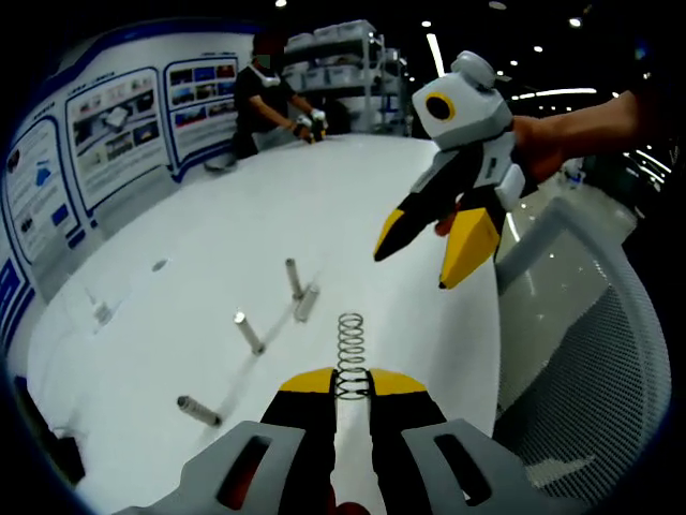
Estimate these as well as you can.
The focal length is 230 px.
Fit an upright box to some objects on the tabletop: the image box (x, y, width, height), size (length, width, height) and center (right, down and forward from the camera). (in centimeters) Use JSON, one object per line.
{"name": "silver metal cylinder", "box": [177, 396, 45, 30], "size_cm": [1.8, 0.9, 5.6], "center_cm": [-12.6, 13.5, 13.7]}
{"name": "silver metal cylinder", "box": [234, 311, 31, 44], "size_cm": [1.4, 1.2, 5.7], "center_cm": [-9.3, 7.8, 20.7]}
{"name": "silver metal cylinder", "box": [285, 259, 19, 41], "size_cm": [1.3, 0.9, 5.5], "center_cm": [-5.8, 3.0, 26.8]}

